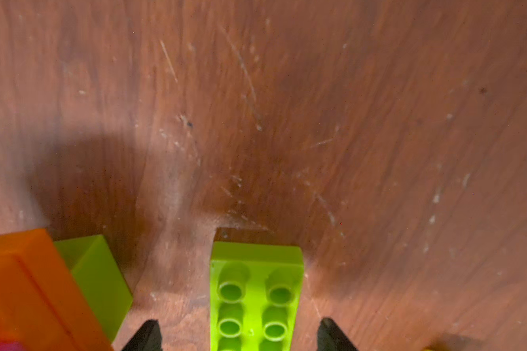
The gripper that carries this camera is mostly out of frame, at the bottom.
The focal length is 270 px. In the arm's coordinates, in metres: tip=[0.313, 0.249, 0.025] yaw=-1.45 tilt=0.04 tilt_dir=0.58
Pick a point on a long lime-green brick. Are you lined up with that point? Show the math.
Long lime-green brick: pixel (254, 317)
Going straight down, the gripper lands at: (243, 333)
Gap right in the picture ≈ 0.004 m
Gap up in the picture ≈ 0.006 m
Picture right, in the arm's axes = (cos(yaw), sin(yaw)) = (cos(-1.45), sin(-1.45)) = (0.121, -0.993)
Picture up, in the arm's axes = (-sin(yaw), cos(yaw)) = (0.993, 0.121)
Move = gap right * picture right + gap up * picture up = 0.004 * (0.121, -0.993) + 0.006 * (0.993, 0.121) = (0.006, -0.003) m
Target = tip + move = (0.313, 0.249) + (0.006, -0.003) = (0.319, 0.246) m
Distance to move = sqrt(0.006^2 + (-0.003)^2) = 0.007 m
Lined up (within 0.02 m)? 0.007 < 0.02, so yes
